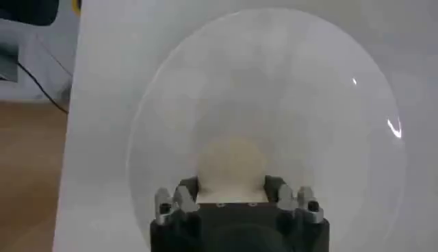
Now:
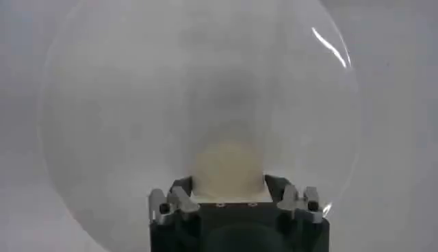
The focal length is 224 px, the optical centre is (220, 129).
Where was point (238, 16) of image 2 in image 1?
[309, 70]
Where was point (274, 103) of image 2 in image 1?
[330, 151]
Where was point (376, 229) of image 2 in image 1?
out of view
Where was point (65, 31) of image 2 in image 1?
[165, 68]
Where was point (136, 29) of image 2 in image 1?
[221, 72]
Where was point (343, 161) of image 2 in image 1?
[385, 211]
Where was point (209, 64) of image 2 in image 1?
[278, 109]
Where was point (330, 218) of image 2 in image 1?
out of view
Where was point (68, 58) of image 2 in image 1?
[162, 92]
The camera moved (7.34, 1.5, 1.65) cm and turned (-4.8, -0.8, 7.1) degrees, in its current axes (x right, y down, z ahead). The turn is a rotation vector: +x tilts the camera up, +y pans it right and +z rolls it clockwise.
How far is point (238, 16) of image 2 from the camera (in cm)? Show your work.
In image 1: (309, 70)
Lens distortion: small
Corrected for the turn = (309, 70) rotated by (4.8, 0.8, -7.1) degrees = (306, 38)
Parallax in x = 306 - 238 = 68 px
Pixels from centre = 306 - 220 = 86 px
Depth = (focal length · move right - pixels from centre · move ahead) / parallax = (224 · 7.34 - 86 · 1.65) / 68 = (1644.16 - 141.9) / 68 = 1502.26 / 68 = 22.1 cm
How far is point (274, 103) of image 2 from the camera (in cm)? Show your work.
In image 1: (330, 151)
Lens distortion: small
Corrected for the turn = (330, 151) rotated by (4.8, 0.8, -7.1) degrees = (334, 118)
Parallax in x = 334 - 274 = 60 px
Pixels from centre = 334 - 220 = 114 px
Depth = (focal length · move right - pixels from centre · move ahead) / parallax = (224 · 7.34 - 114 · 1.65) / 60 = (1644.16 - 188.1) / 60 = 1456.06 / 60 = 24.3 cm
